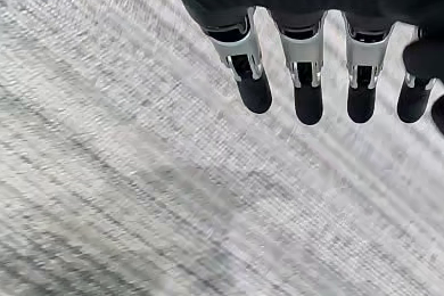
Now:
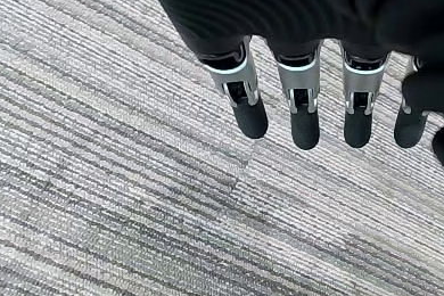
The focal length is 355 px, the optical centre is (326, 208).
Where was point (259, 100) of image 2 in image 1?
moved
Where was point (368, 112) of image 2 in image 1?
moved
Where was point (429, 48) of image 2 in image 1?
on the gripper
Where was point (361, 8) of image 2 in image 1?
on the gripper
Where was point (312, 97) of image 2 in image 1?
moved
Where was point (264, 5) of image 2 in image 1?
on the gripper
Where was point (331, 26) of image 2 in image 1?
on the gripper
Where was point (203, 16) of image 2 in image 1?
on the gripper
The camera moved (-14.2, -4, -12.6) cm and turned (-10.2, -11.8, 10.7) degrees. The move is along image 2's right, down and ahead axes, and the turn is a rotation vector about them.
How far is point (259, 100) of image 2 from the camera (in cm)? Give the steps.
Match in image 1: it moved, so can't triangulate
Depth ≈ 16.1 cm
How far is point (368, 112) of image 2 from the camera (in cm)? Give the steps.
Match in image 1: it moved, so can't triangulate
Depth ≈ 17.9 cm
